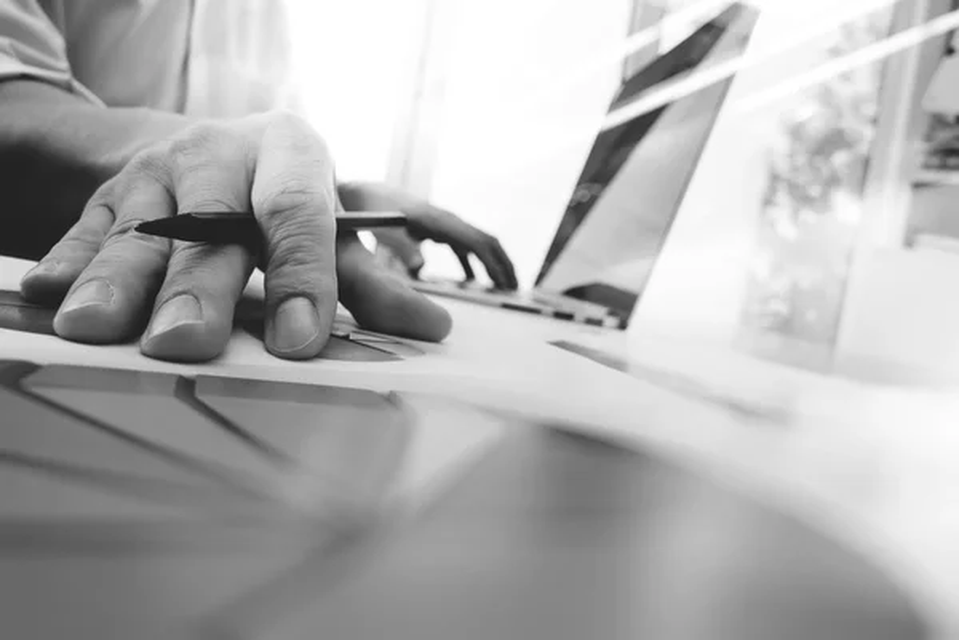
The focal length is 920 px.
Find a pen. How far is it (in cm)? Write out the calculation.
Location: (248, 224)
Edges: (136, 228), (405, 218)
Apparent size = sqrt((405 - 136)**2 + (228 - 218)**2) = 269 px
Real size ~ 9.5 cm
Distance = focal length * real size / apparent size = 920 * 9.5 / 269 = 32.5 cm
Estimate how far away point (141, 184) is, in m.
0.367
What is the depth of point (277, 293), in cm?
31.8
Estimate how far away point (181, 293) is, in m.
0.288
